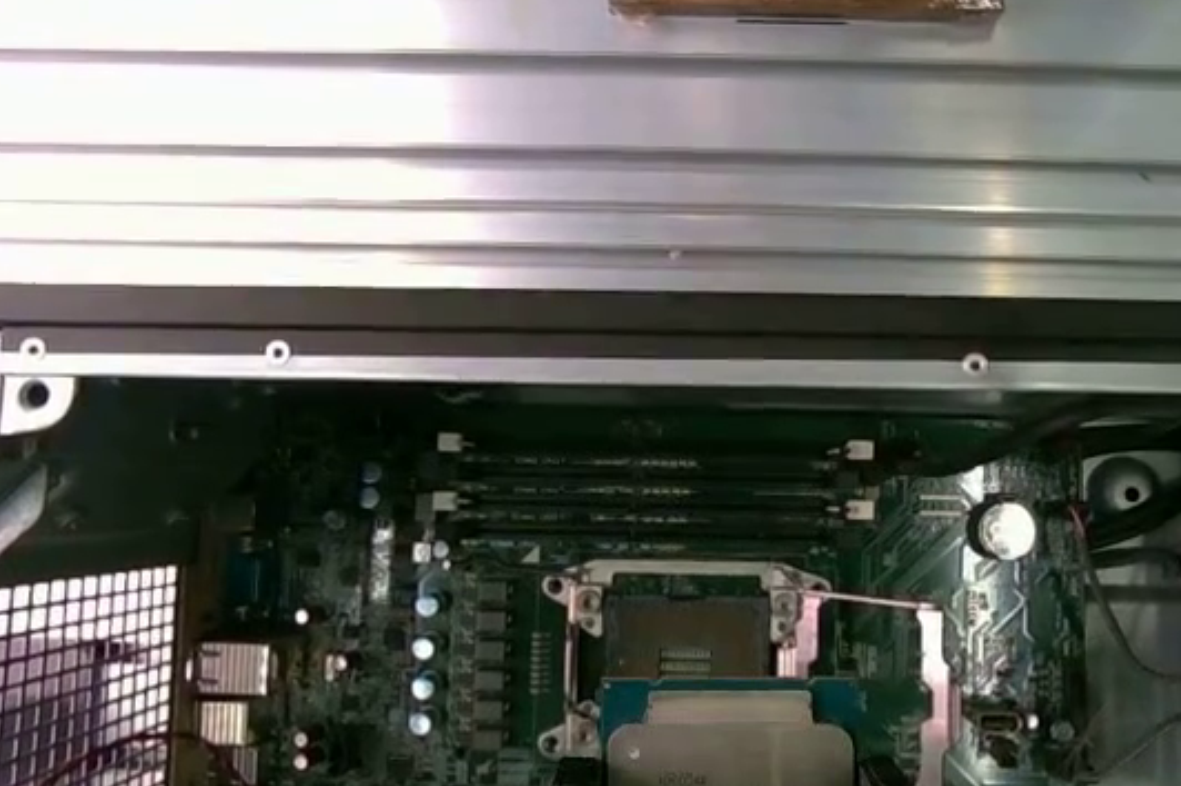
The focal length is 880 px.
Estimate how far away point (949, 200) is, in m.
0.35
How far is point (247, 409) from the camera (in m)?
0.27
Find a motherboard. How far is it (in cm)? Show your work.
Location: (458, 562)
Edge pixels: (210, 633), (1082, 645)
Span in pixels = sqrt((1082 - 210)^2 + (645 - 633)^2) = 872 px
Physical span: about 30.4 cm
Depth = focal length * physical span / span in pixels = 880 * 30.4 / 872 = 30.7 cm
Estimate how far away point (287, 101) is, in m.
0.35
